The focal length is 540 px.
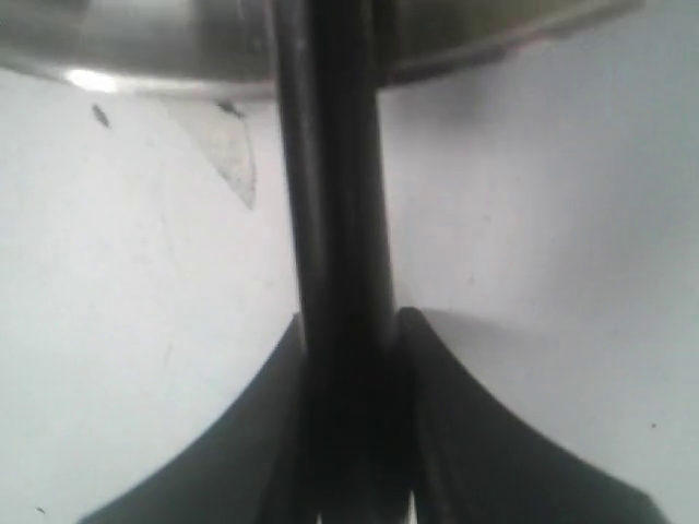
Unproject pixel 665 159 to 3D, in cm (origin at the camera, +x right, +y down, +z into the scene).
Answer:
(6.7, -1.6, 11.4)

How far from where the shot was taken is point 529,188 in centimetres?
12.1

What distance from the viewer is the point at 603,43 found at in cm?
10.8

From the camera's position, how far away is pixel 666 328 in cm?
13.3

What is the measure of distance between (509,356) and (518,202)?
0.147 ft

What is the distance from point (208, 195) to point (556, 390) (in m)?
0.106

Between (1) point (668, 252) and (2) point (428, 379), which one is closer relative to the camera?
(2) point (428, 379)

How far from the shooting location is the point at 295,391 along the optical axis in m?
0.088

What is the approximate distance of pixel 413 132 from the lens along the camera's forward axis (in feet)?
0.395

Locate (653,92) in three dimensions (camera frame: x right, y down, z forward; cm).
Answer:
(6.1, -2.9, 10.9)

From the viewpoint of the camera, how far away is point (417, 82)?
0.116 metres

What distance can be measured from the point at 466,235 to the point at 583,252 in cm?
2.7

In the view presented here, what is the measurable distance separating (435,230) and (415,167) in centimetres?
1.6

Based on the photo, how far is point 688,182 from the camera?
116 millimetres

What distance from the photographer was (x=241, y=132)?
0.127 meters

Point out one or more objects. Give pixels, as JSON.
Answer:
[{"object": "knife", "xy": [335, 186]}]

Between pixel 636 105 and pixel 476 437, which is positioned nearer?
pixel 476 437

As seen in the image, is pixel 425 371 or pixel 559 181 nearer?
pixel 425 371
